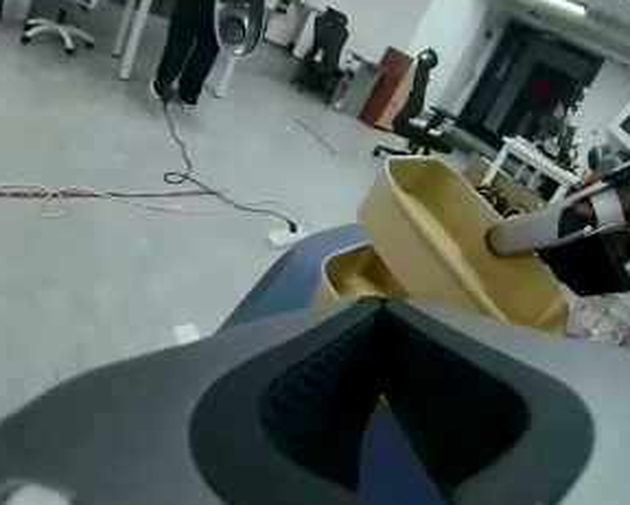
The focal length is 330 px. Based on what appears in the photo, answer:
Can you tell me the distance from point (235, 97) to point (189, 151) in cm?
114.6

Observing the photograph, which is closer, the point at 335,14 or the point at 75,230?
the point at 75,230

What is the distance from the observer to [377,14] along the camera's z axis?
3274mm

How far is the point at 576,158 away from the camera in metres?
2.471

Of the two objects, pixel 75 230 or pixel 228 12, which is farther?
pixel 228 12

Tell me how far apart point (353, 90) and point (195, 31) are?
218.0 centimetres

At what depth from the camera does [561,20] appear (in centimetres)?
287.2

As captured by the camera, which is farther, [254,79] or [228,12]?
[254,79]

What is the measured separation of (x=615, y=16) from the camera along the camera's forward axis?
2.046 meters

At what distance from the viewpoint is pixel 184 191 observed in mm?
1393

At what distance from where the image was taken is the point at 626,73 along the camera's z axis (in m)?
2.695

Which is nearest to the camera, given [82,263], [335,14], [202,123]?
[82,263]

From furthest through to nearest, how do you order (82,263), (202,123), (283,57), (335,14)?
(283,57), (335,14), (202,123), (82,263)

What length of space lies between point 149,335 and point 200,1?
1.678m

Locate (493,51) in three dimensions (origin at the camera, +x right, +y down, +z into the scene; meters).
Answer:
(2.644, -2.899, 3.798)

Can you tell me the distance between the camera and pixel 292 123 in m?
2.607

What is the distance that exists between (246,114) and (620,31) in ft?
14.626

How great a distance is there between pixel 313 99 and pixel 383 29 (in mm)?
1254

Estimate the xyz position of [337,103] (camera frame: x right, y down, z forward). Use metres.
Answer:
(0.225, -1.662, 3.468)

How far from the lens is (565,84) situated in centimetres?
330.9

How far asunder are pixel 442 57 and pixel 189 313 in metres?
4.318

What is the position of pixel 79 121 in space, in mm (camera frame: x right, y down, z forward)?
(-1144, -532, 1371)

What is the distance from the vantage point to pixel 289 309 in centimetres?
26.9
